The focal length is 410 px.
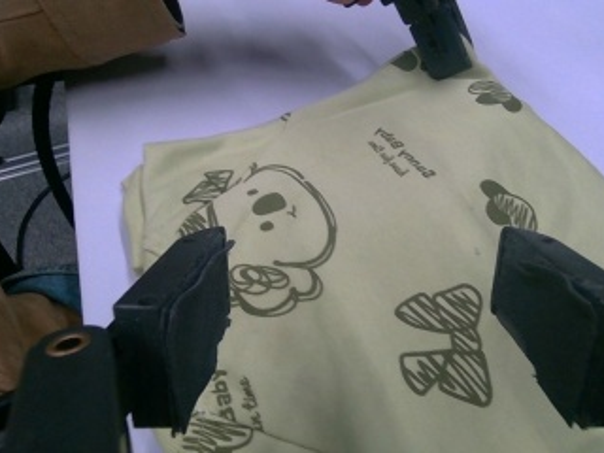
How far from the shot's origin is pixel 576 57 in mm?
282

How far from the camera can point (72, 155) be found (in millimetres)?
252

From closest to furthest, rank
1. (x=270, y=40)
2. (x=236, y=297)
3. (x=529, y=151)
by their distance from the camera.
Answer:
(x=236, y=297)
(x=529, y=151)
(x=270, y=40)

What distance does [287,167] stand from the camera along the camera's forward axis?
22.7 cm

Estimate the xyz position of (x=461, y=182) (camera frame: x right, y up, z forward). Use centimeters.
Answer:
(8.5, 2.4, 21.4)

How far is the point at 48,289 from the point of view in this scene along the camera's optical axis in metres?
0.30

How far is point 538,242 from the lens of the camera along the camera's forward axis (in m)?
0.09

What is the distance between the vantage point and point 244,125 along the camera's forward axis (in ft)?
0.85

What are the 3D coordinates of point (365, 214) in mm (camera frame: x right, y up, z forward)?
(32, 6, 205)

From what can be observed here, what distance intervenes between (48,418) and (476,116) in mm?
254

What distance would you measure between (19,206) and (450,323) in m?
1.25

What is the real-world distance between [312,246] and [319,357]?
0.159 feet

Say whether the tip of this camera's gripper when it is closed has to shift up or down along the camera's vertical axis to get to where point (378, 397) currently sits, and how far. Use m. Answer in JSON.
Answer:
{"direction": "down", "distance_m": 0.052}

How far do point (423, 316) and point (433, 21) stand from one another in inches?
6.99

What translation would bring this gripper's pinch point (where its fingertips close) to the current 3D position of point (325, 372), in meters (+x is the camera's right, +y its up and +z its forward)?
(-0.007, -0.044, 0.031)

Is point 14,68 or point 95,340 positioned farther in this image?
point 14,68

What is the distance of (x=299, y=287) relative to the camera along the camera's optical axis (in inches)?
6.40

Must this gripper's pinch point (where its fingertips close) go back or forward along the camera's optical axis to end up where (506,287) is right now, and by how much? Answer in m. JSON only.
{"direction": "back", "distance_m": 0.018}

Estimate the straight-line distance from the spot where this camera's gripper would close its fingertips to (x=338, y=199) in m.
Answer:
0.10

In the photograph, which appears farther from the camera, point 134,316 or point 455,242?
point 455,242

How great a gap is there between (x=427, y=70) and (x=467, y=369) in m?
0.19

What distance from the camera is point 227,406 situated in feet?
0.46

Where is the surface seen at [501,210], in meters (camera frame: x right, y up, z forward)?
(0.102, 0.008, 0.203)

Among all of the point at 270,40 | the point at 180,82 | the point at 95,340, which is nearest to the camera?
the point at 95,340

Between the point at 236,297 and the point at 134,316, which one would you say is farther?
the point at 236,297

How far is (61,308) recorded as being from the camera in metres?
0.29
